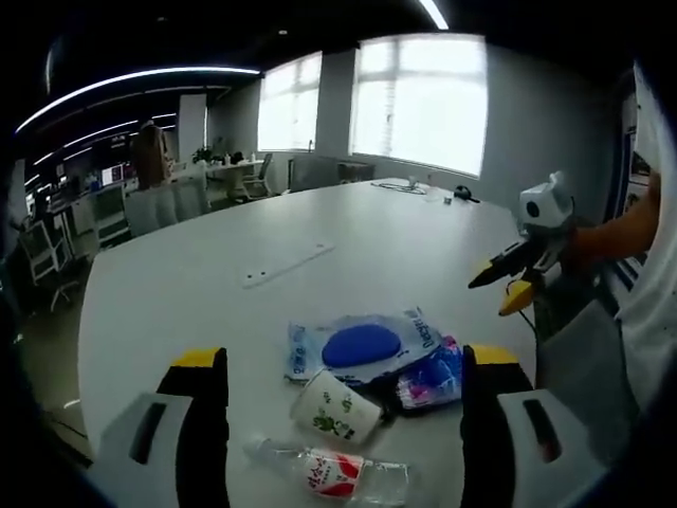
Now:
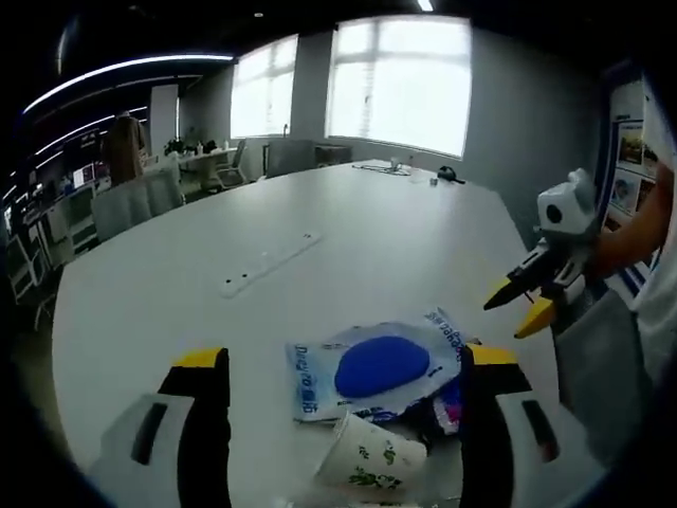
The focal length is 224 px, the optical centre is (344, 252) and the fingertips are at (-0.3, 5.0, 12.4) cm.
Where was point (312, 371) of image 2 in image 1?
[305, 344]
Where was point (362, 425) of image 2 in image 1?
[330, 378]
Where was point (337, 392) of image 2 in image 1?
[323, 361]
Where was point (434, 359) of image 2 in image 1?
[404, 344]
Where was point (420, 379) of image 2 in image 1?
[390, 358]
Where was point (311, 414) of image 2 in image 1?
[299, 374]
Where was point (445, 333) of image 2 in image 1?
[416, 325]
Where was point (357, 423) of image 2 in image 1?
[326, 376]
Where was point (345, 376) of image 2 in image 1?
[330, 350]
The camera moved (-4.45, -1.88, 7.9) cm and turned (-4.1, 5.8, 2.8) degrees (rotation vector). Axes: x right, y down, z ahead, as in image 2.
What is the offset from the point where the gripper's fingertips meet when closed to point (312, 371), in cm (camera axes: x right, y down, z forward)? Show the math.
Same point in image 1: (305, 344)
Lens distortion: too large to triangulate
Estimated depth: about 22.7 cm
Right of the camera: about -3.7 cm
Down from the camera: about 13.6 cm
Offset = (right, down, depth) - fingertips = (-3.7, 13.6, 22.7) - (-0.3, 5.0, 12.4) = (-3.4, 8.6, 10.3) cm
Would closing now pinch that exact spot? no
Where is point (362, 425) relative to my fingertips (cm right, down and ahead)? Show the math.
Same point in image 1: (330, 378)
Lens distortion: too large to triangulate
Estimated depth: about 14.0 cm
Right of the camera: about 1.4 cm
Down from the camera: about 14.0 cm
Offset = (right, down, depth) - fingertips = (1.4, 14.0, 14.0) - (-0.3, 5.0, 12.4) = (1.7, 9.0, 1.6) cm
Would closing now pinch that exact spot? no
